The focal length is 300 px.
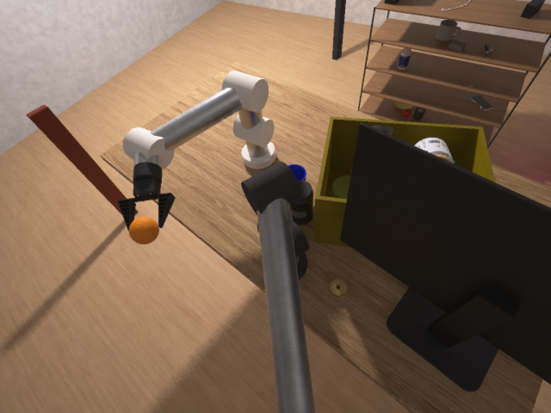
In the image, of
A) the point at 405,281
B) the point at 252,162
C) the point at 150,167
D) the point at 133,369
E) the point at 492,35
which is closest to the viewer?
the point at 405,281

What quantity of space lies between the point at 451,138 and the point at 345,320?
57.5 cm

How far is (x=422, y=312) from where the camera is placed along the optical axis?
73.6cm

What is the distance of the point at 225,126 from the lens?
122.8cm

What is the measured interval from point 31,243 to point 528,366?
2702 mm

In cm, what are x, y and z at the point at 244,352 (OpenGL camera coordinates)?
(-16.6, -77.2, -157.2)

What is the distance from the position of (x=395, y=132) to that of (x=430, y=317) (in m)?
0.501

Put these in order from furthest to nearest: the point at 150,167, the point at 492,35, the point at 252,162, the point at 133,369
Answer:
the point at 492,35, the point at 133,369, the point at 252,162, the point at 150,167

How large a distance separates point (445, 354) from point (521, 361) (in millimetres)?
142

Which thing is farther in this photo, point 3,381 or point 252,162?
point 3,381

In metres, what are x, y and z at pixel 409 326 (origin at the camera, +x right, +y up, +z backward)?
(0.325, -0.292, -0.722)

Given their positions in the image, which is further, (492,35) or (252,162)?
(492,35)

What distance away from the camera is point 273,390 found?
1462 millimetres

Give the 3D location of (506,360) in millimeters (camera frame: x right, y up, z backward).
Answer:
(522, -349, -671)

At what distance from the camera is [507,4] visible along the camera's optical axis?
5.135 feet

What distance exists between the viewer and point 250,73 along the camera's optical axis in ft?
4.697

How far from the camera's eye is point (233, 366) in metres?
1.539

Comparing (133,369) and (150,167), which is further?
(133,369)

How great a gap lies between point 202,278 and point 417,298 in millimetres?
1362

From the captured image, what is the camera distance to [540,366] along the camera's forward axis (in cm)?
54.2

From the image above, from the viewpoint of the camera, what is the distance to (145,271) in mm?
1897

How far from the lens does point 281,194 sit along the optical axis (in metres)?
0.566

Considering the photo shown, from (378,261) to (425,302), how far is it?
0.179 metres
